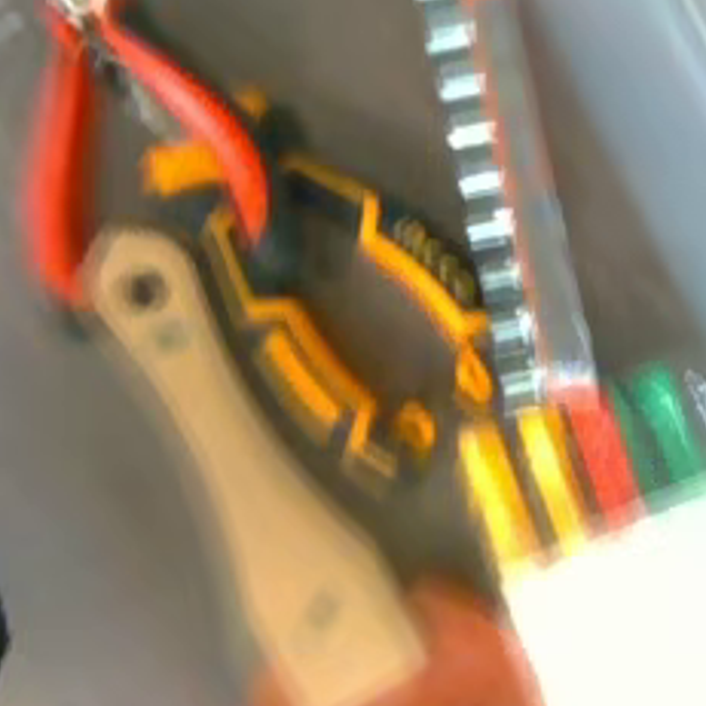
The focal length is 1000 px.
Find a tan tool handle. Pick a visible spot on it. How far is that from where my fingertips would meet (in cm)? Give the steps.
Where the fingertips would meet: at (462, 586), depth ≈ 9.5 cm
Tan tool handle: at (328, 618), depth ≈ 23.7 cm
Ahead = object depth − fingertip depth = 23.7 − 9.5 = 14.2 cm
Right of the fingertips ≈ -3.2 cm
Down from the fingertips ≈ 6.0 cm
Straight-line distance = √(ahead² + right² + down²) = √(14.2² + (-3.2)² + 6.0²) = 15.7 cm
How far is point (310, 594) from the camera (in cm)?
23.7
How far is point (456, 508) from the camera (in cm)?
24.8
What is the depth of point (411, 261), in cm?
24.1
